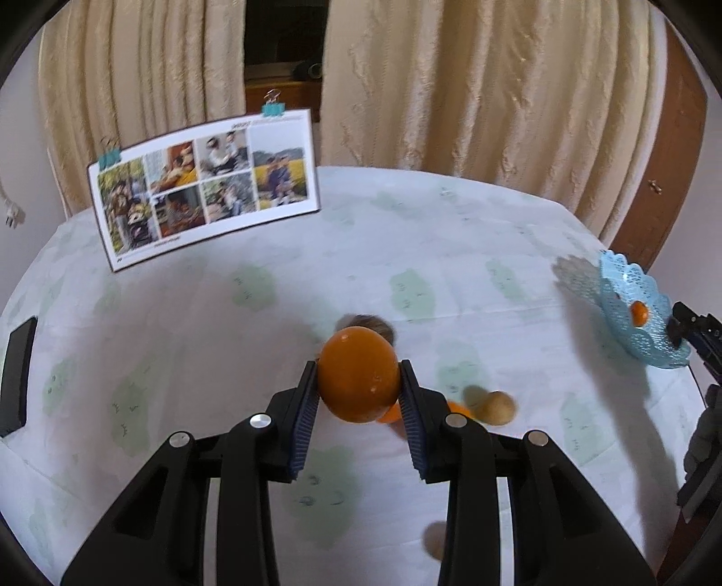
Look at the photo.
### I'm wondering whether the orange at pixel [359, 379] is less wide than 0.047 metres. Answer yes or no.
yes

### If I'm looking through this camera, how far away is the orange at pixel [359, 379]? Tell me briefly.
Approximately 0.099 metres.

